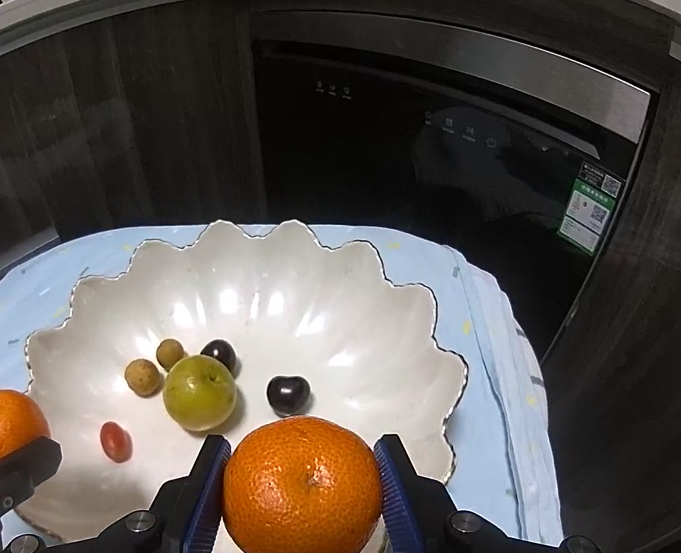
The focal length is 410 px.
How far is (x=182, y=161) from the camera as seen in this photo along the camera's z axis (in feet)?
2.217

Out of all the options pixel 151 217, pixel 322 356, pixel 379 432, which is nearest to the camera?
pixel 379 432

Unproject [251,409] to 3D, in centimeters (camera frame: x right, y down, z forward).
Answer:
(-6.0, 9.0, 26.0)

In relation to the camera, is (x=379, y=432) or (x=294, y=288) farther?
(x=294, y=288)

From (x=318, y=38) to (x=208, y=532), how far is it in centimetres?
57.2

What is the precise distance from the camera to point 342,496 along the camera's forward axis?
86 mm

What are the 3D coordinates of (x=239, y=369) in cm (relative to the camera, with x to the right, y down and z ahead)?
(-7.4, 6.8, 28.7)

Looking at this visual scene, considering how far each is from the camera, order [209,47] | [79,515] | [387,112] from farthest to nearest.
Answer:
1. [209,47]
2. [387,112]
3. [79,515]

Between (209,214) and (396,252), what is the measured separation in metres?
0.506

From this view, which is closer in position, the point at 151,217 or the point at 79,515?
the point at 79,515

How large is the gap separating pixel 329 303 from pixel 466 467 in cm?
15.3

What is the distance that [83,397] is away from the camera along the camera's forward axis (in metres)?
0.238

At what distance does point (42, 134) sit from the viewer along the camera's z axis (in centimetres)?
46.8

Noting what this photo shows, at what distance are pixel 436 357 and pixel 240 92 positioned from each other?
0.639m

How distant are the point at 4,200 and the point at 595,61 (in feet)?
2.500

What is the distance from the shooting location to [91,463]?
20.8 centimetres

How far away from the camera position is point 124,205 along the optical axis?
0.635m

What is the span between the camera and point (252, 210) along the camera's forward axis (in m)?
0.845

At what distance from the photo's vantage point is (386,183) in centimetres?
54.0

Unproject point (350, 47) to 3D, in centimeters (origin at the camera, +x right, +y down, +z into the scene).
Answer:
(2.0, -29.8, 46.7)

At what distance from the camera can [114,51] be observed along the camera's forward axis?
19.09 inches

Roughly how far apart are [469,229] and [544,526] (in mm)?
342

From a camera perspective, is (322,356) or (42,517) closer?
(42,517)
